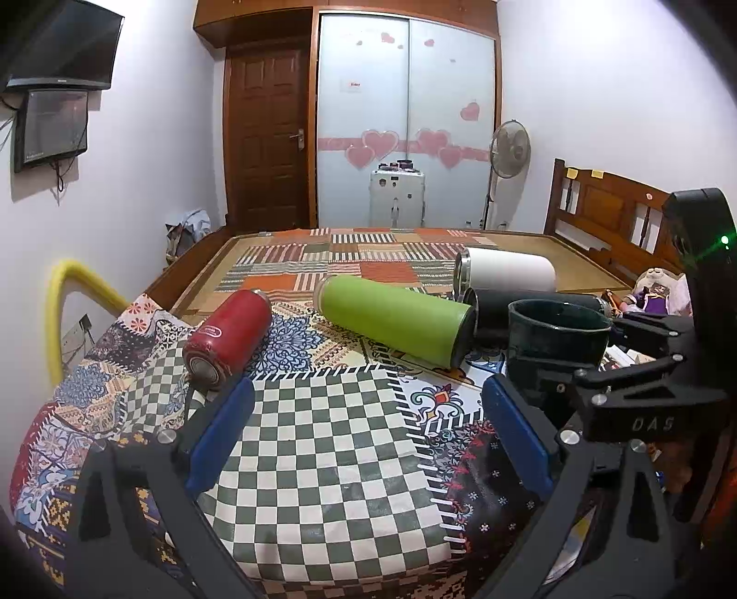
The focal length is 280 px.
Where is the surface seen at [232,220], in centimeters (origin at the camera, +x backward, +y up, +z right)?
(-259.2, 77.7, -140.5)

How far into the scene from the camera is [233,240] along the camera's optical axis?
1243 millimetres

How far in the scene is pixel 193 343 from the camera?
210mm

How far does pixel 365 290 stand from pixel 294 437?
0.536 feet

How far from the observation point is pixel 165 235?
1.497 meters

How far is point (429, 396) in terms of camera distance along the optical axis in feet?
0.779

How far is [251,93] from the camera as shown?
2.015 m

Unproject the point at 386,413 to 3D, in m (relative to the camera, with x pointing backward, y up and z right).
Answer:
(-0.221, -0.096, 0.014)

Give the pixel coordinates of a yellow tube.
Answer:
(54, 300)

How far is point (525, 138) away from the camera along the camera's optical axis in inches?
59.13

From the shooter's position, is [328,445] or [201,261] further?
[201,261]

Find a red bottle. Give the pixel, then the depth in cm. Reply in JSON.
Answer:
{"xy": [228, 338], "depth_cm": 23.0}

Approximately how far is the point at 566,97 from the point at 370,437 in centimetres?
203.1

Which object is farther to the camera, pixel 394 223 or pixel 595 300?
pixel 394 223

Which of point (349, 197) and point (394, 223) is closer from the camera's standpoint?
point (394, 223)

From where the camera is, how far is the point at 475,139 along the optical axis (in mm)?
1958

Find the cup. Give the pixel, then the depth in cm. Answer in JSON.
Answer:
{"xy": [558, 336], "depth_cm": 13.2}

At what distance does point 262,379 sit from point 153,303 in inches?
20.88

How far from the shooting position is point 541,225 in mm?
1645

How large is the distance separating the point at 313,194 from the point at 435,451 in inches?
82.43

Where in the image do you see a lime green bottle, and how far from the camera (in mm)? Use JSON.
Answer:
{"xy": [395, 320], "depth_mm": 268}
